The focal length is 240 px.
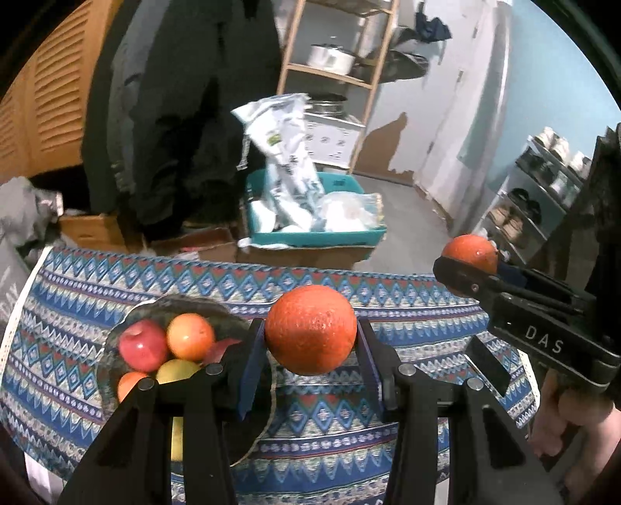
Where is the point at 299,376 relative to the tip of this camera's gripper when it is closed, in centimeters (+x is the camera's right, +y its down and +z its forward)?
(-1.3, 11.5, 15.7)

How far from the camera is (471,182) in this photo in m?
1.228

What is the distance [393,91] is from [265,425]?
1.774m

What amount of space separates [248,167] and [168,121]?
0.265 m

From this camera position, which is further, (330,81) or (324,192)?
(330,81)

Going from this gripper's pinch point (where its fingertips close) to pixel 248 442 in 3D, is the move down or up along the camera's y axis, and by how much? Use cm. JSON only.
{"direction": "down", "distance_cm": 15.8}

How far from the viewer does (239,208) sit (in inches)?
25.17

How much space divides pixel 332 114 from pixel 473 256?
791 mm

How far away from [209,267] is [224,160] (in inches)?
11.89

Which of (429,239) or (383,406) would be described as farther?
(429,239)

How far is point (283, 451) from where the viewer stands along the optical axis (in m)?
0.222

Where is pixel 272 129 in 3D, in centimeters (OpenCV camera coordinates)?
(-7.8, -28.2, 45.0)

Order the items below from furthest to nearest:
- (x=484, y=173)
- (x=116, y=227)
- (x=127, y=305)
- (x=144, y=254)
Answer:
(x=484, y=173), (x=144, y=254), (x=116, y=227), (x=127, y=305)

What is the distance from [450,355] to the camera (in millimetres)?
387

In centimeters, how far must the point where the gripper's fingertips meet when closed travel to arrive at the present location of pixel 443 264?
9.5

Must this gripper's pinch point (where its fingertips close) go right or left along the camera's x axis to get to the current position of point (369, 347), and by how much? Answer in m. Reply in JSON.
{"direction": "right", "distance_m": 0.024}

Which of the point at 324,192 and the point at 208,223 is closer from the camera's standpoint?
the point at 324,192

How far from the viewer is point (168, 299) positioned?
0.295 m

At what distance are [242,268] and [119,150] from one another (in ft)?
1.372

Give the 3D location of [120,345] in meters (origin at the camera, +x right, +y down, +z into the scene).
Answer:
(-0.237, 0.105, 0.215)

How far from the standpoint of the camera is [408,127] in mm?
1441

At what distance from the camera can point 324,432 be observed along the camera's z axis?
24.2 cm

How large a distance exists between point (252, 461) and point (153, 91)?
24.96 inches

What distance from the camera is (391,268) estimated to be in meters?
1.072

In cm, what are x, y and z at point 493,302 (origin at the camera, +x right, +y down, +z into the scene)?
(9.2, 2.0, 9.2)

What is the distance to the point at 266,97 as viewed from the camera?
0.532 m

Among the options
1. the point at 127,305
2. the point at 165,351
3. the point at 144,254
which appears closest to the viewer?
the point at 165,351
